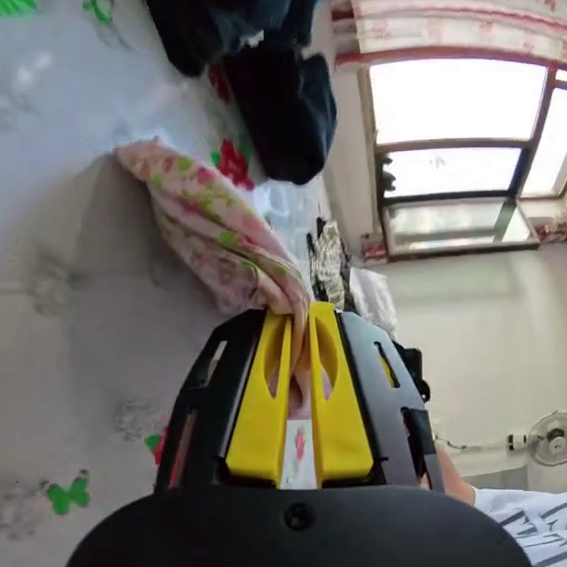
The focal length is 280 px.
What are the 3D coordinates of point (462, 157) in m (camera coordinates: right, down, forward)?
(1.800, -1.323, 2.319)

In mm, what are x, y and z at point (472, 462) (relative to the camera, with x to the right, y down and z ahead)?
(1673, 1587, 1784)

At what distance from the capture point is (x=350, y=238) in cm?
296.4

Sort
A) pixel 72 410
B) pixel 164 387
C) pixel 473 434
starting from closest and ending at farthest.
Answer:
pixel 72 410, pixel 164 387, pixel 473 434

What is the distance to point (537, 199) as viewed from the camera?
2.38 m

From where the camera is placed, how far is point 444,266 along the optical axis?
2769 millimetres

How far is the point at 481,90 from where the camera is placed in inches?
65.57

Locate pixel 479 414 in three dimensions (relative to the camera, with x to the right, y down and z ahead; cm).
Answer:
(179.2, 118.6, 197.0)

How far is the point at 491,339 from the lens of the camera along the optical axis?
7.376ft

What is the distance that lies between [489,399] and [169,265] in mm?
2860

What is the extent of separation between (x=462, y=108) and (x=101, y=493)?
9.811ft

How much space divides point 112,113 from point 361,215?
2.72m

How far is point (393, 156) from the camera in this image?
97.87 inches

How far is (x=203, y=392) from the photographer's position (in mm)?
78

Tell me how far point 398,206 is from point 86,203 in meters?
3.13

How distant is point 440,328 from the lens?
2.49 meters

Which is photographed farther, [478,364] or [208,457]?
[478,364]

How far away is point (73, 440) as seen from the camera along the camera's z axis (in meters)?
0.17

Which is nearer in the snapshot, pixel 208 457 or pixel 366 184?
pixel 208 457

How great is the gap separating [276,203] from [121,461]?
2.489ft

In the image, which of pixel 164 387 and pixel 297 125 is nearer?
pixel 164 387

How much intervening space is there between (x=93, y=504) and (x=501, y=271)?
3.52m

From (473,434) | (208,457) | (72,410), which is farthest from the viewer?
(473,434)
